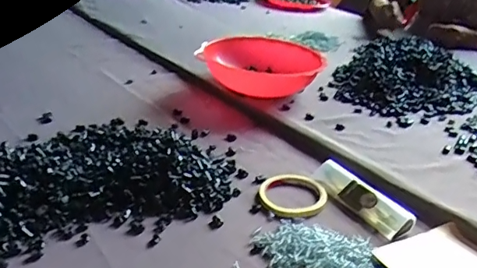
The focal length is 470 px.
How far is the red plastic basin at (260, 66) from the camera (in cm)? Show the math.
Endpoints: (193, 52), (321, 71)
Physical span ≈ 26.8 cm
Apparent span = √((321 − 193)² + (71 − 52)²) = 129 px
Depth = focal length × physical span ÷ apparent span = 470 × 26.8 ÷ 129 = 97.6 cm
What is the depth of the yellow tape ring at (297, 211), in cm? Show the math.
Endpoints: (256, 196), (327, 196)
Physical span ≈ 9.6 cm
Apparent span = 327 − 256 = 71 px
Depth = focal length × physical span ÷ apparent span = 470 × 9.6 ÷ 71 = 63.5 cm
